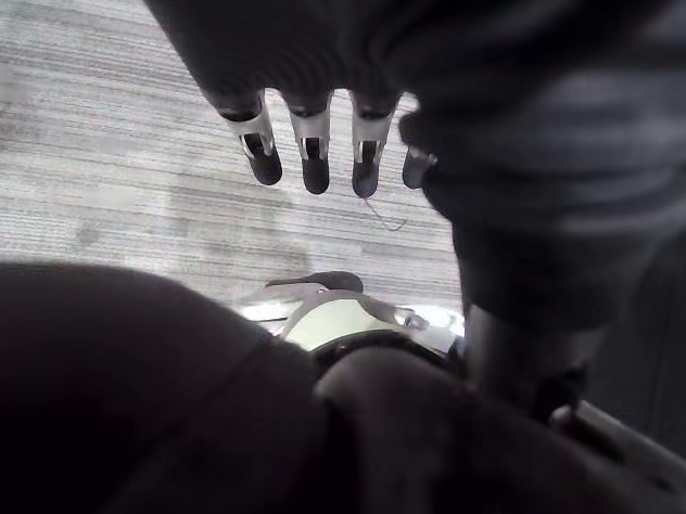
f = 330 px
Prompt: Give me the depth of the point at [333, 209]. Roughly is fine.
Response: 60 centimeters

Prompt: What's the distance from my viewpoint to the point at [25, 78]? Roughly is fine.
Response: 51 centimeters

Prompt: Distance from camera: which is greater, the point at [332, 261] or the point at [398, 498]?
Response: the point at [332, 261]

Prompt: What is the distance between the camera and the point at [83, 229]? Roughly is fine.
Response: 53 centimeters

